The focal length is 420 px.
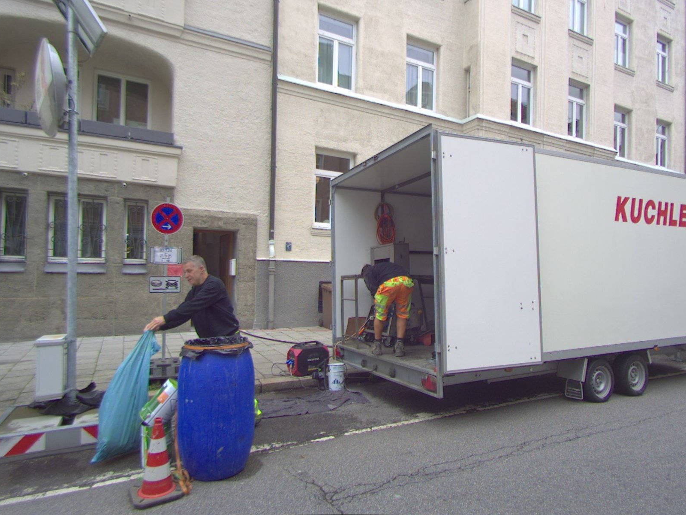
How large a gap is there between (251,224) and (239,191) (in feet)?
2.62

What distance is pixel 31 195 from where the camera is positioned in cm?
809

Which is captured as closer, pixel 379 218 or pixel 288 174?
pixel 379 218

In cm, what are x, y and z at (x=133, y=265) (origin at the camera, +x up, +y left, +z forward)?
(-16, 439, 891)

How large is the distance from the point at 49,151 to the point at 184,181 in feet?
8.05

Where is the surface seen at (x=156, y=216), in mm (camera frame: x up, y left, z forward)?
(528, 2507, 5730)

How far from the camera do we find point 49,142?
8166 mm

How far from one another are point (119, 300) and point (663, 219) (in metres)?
9.60

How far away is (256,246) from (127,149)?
333 centimetres

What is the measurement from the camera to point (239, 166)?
995cm

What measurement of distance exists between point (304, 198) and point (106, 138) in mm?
4418

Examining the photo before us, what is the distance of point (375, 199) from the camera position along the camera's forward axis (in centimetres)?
670

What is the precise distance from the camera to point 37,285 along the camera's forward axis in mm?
8096

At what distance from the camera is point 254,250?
10.1 m

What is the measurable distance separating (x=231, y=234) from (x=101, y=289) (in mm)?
3011

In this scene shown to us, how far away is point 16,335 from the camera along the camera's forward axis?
7928mm

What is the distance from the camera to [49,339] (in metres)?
7.93

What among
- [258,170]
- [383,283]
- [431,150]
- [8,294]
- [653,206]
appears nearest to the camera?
[431,150]

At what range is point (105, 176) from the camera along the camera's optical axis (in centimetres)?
858

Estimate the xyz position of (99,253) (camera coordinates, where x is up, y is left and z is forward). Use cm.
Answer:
(8, 502, 877)

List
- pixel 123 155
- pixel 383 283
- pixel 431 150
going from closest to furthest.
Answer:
pixel 431 150
pixel 383 283
pixel 123 155

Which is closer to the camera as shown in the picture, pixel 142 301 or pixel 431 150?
pixel 431 150
